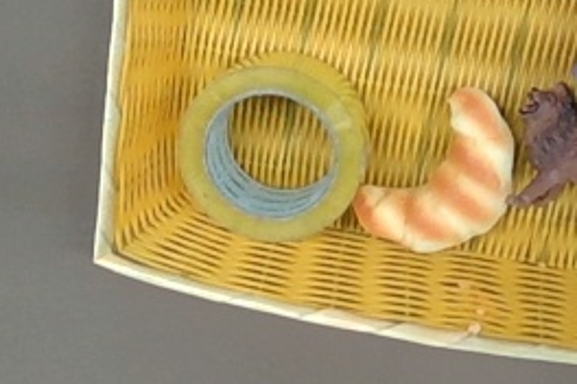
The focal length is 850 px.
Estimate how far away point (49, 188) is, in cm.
57.5
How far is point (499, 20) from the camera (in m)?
0.53
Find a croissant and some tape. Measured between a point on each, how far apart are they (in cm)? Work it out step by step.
Croissant: pixel (431, 217), depth ≈ 52.8 cm
Tape: pixel (269, 214), depth ≈ 52.3 cm
Difference across the image ≈ 10.0 cm
Depth difference = 52.8 - 52.3 = 0.5 cm
Total distance = sqrt(difference across the image^2 + depth difference^2) = sqrt(10.0^2 + 0.5^2) = 10.0 cm
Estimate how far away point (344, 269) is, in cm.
54.6
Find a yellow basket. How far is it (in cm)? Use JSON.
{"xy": [547, 291], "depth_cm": 55.1}
